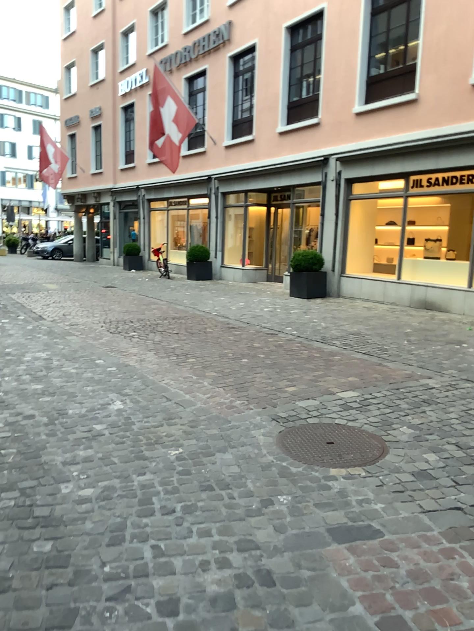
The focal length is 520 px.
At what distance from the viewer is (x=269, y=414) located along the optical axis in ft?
13.2

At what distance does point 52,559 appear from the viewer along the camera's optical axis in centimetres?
213

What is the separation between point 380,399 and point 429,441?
89 cm

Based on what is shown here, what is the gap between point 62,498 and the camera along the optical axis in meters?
2.63

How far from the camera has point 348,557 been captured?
2223 millimetres

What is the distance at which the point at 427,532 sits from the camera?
2420 millimetres

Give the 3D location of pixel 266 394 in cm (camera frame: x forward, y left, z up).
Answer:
(450, -26, -74)

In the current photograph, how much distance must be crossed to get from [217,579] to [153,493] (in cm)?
76

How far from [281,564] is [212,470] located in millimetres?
919

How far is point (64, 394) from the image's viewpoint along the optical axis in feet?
14.1

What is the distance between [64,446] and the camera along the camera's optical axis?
3271 millimetres

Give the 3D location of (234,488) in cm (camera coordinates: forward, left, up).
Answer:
(283, 1, -97)

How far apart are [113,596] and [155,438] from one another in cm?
154

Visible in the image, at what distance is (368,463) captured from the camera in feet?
10.3

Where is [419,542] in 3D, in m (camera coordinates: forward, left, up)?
(2.34, -0.82, -1.05)

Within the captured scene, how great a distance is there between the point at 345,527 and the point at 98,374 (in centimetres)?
309

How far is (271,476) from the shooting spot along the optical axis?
2994 mm
